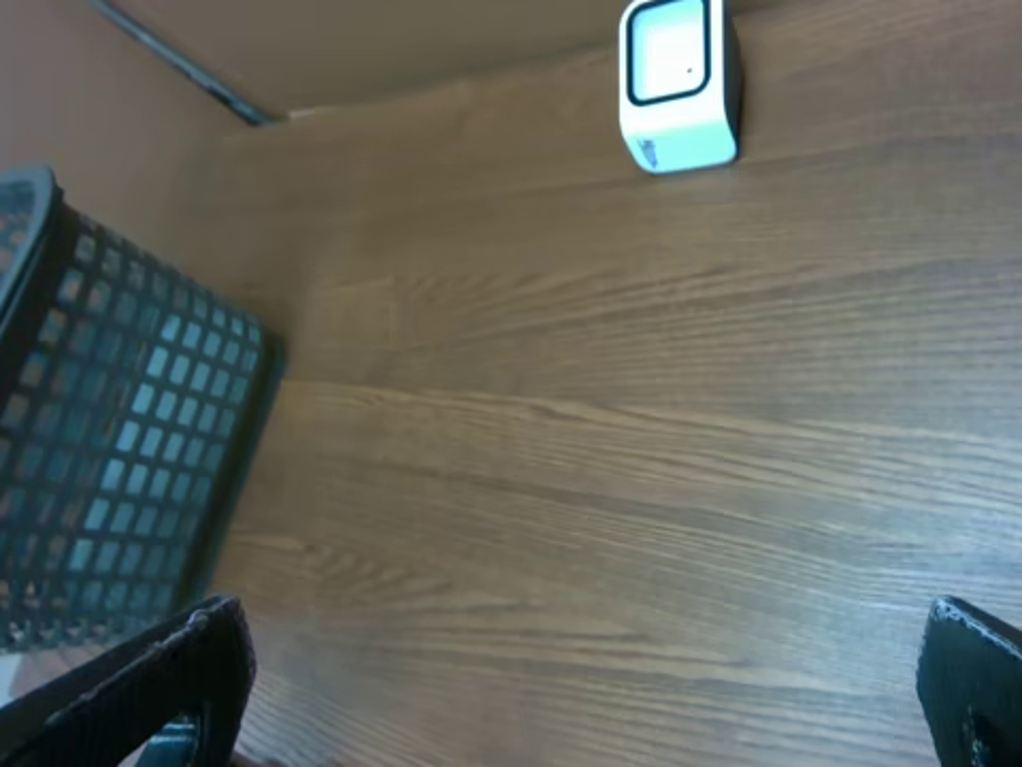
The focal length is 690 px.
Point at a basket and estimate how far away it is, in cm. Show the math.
Position in the image: (92, 373)
Edges: (93, 222), (93, 642)
Span in pixels = 642 - 222 = 420 px
Physical span ≈ 37.2 cm
Distance = focal length * physical span / span in pixels = 690 * 37.2 / 420 = 61.1 cm
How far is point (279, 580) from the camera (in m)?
0.675
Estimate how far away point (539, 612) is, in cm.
52.8
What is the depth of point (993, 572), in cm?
39.5
